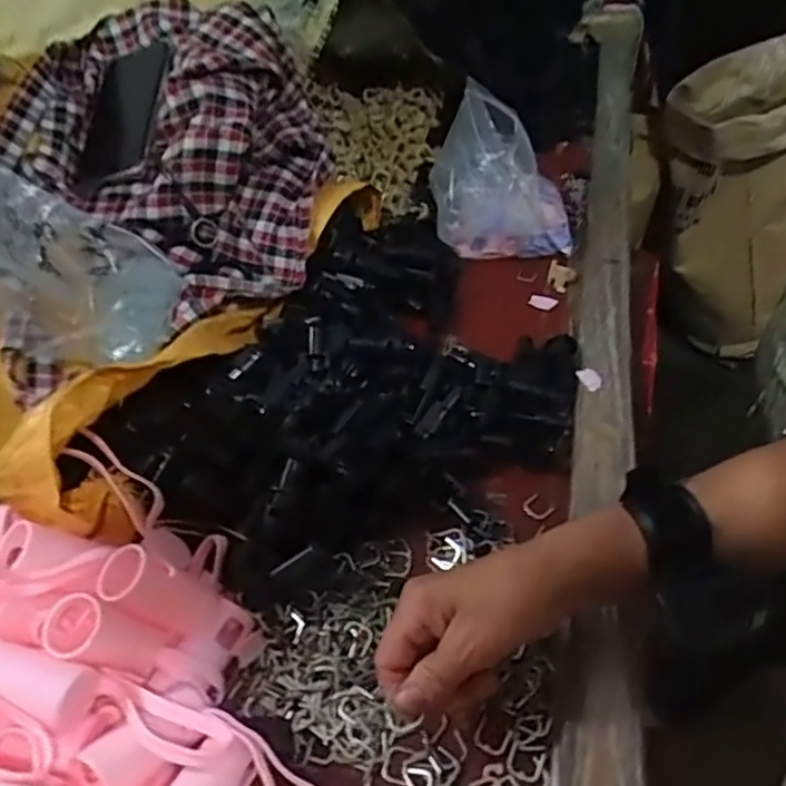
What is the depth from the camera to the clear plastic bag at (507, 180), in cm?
66.1
